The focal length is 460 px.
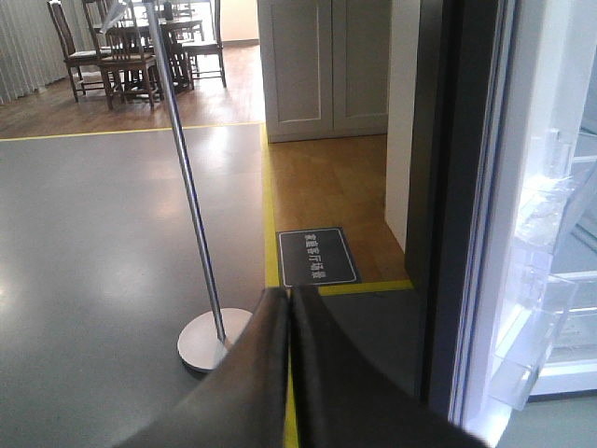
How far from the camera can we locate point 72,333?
5.199 ft

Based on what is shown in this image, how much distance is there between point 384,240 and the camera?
1950mm

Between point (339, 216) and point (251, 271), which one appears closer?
point (251, 271)

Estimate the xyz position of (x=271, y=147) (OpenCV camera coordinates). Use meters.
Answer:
(-0.093, -0.399, 3.150)

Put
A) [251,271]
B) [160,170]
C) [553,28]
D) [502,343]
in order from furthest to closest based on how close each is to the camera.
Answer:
[160,170] > [251,271] > [502,343] > [553,28]

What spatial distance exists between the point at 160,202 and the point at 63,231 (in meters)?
0.488

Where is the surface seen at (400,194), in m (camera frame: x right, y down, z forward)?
(0.457, -0.046, 1.830)

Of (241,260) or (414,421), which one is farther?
(241,260)

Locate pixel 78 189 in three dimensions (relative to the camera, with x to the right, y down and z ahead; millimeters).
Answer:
(-1219, -97, 2741)

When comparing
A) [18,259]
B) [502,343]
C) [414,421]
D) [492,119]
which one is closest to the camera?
[414,421]

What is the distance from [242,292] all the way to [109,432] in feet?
2.103

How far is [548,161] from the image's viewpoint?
0.764m

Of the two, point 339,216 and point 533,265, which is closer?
point 533,265

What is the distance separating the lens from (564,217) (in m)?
0.555

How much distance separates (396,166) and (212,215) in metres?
0.953

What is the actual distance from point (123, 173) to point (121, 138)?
79.1cm

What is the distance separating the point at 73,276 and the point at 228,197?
864 mm

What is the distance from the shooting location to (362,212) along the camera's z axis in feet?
7.214

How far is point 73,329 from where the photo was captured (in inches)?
63.21

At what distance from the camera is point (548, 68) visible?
654mm

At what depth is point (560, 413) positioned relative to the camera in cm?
113.3

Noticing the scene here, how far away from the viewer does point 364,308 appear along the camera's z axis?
156.7 centimetres

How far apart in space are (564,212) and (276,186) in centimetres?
204.9
